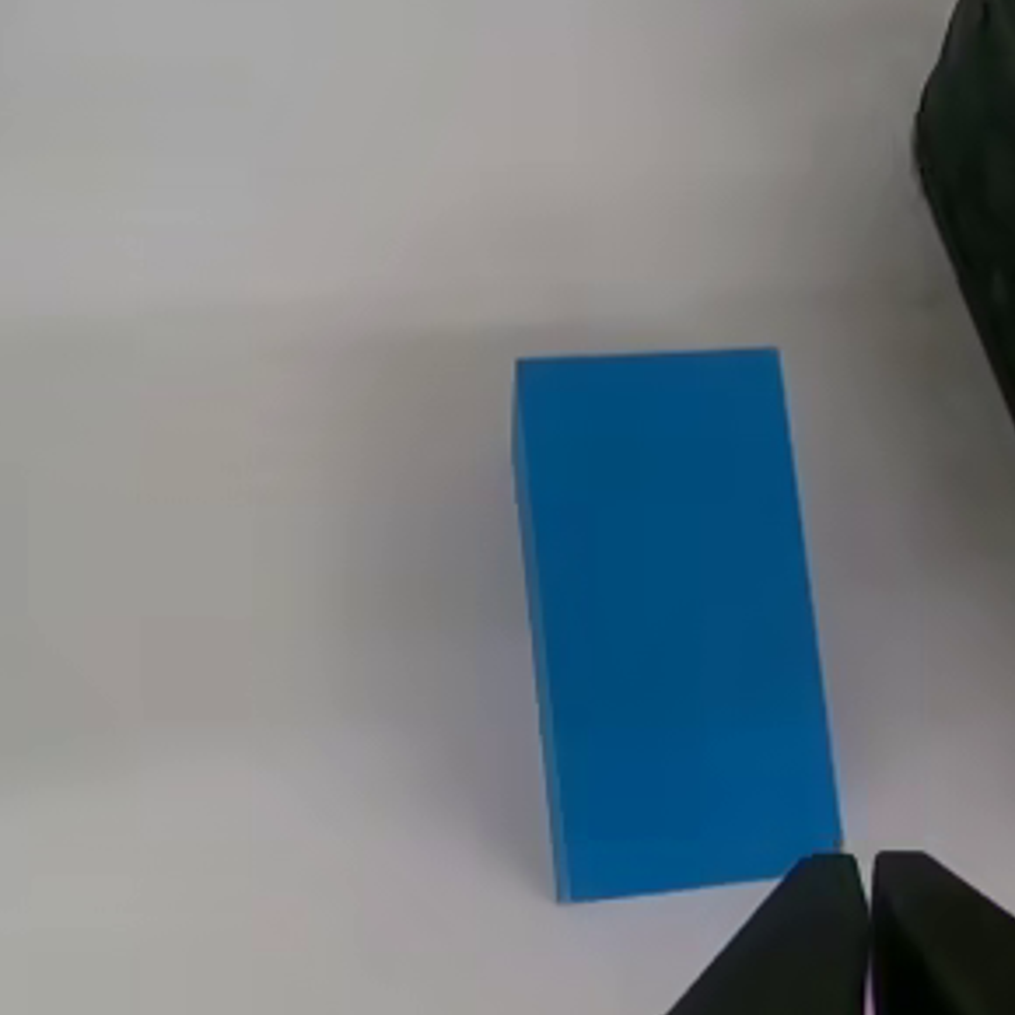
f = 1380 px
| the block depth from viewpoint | 20.2 centimetres |
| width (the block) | 4.2 centimetres |
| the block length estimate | 7.9 centimetres |
